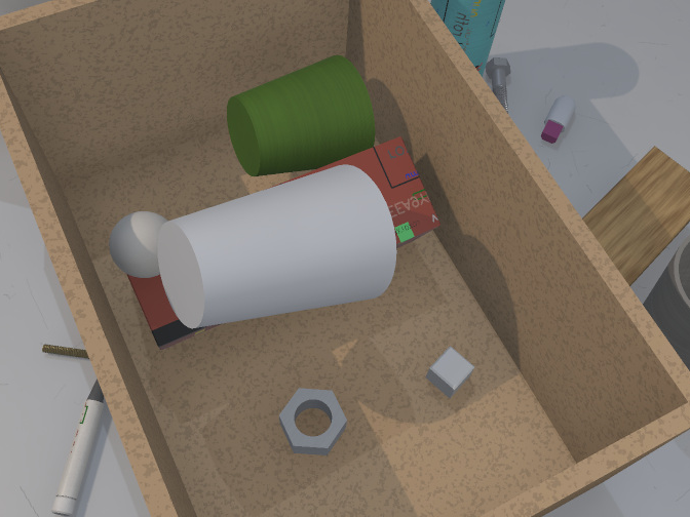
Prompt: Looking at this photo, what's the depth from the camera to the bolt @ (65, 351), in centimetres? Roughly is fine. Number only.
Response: 56

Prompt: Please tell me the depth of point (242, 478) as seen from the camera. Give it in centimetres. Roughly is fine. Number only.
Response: 53

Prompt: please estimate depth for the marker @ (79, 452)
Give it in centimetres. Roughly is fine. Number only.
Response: 52

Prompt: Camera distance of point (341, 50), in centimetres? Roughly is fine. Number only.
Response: 64

